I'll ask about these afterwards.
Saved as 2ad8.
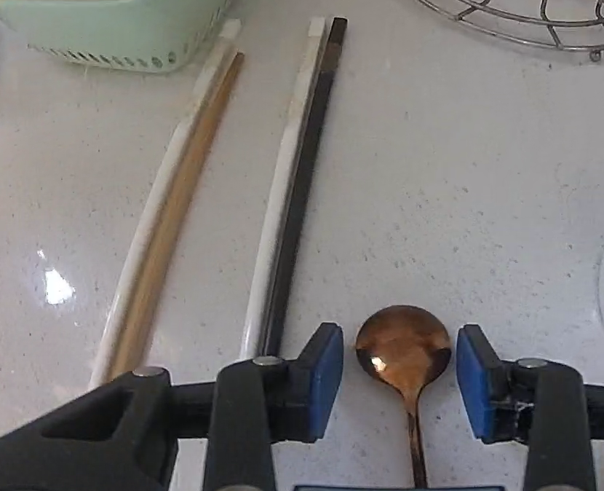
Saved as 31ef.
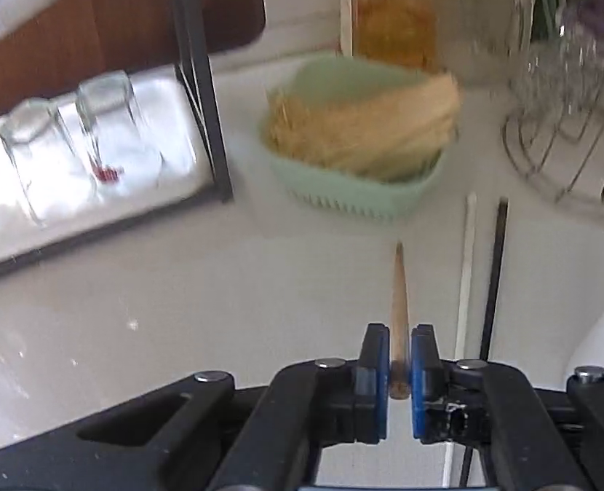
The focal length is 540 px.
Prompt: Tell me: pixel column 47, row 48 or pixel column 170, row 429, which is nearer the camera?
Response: Pixel column 170, row 429 is nearer the lens.

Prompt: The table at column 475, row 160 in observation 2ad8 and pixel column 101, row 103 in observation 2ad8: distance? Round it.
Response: Approximately 17 cm.

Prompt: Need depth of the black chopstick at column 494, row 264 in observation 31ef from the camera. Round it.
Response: 39 cm.

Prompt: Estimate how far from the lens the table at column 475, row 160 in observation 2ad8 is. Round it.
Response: Depth: 21 cm.

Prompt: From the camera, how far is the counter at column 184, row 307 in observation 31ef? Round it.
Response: Estimated at 38 cm.

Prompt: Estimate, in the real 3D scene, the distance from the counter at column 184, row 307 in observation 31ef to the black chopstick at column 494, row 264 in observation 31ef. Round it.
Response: I'd say 23 cm.

